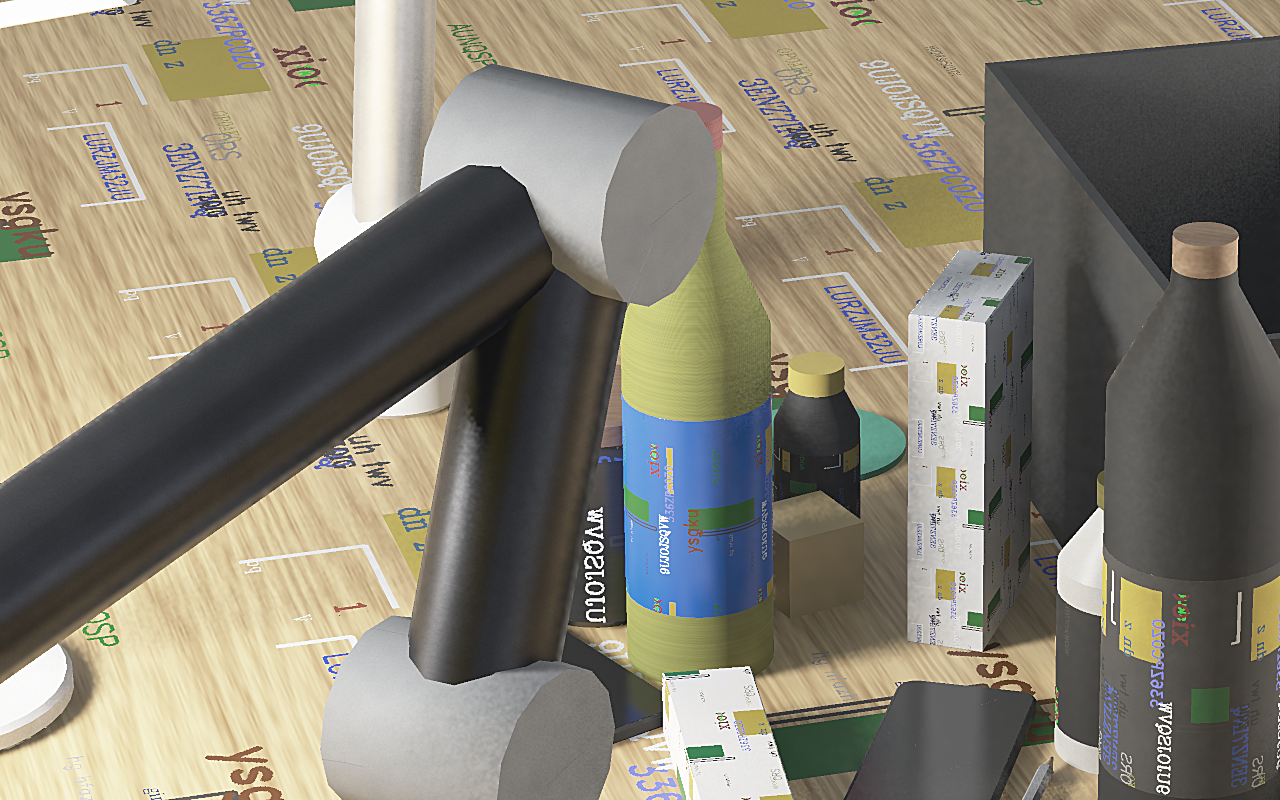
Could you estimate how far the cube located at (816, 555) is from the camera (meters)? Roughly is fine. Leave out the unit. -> 2.7
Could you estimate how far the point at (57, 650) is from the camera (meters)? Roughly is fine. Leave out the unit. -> 2.6
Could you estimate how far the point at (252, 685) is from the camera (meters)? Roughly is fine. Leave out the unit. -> 2.6
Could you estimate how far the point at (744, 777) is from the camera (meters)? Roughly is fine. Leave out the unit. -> 2.4
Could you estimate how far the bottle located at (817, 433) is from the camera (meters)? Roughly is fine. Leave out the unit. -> 2.7
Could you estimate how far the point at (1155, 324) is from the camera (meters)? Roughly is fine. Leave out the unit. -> 2.3
